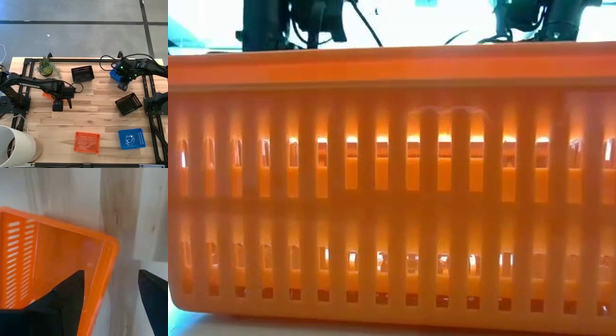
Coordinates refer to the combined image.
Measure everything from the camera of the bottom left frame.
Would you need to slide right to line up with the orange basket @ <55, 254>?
nope
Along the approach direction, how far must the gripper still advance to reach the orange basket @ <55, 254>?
approx. 9.5 cm
